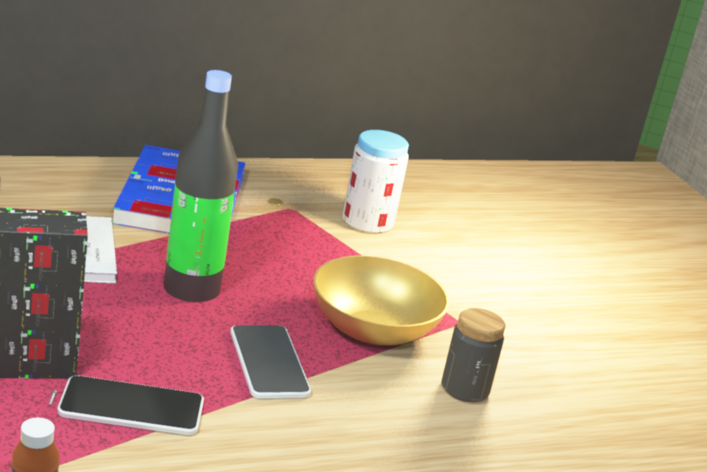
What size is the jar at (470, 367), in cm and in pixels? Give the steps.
Physical size ~ 11.5 cm
Endpoints: (462, 400), (485, 309)
Size in pixels = sqrt((485 - 462)**2 + (400 - 309)**2) = 94 px
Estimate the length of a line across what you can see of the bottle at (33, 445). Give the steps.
Physical size ~ 3.5 cm
Endpoints: (17, 445), (55, 445)
Size in pixels = 55 - 17 = 38 px
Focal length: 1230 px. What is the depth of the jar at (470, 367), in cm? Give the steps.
Distance from the camera = focal length * physical size / size in pixels = 1230 * 11.5 / 94 = 150.5 cm
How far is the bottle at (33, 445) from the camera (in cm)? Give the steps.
Distance from the camera = focal length * physical size / size in pixels = 1230 * 3.5 / 38 = 113.3 cm
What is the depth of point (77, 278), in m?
1.34
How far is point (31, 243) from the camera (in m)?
1.31
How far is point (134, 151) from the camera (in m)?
2.08
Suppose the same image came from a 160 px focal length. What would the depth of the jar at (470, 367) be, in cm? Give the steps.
Distance from the camera = focal length * physical size / size in pixels = 160 * 11.5 / 94 = 19.6 cm
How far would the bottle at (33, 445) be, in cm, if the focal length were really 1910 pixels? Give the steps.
Distance from the camera = focal length * physical size / size in pixels = 1910 * 3.5 / 38 = 175.9 cm
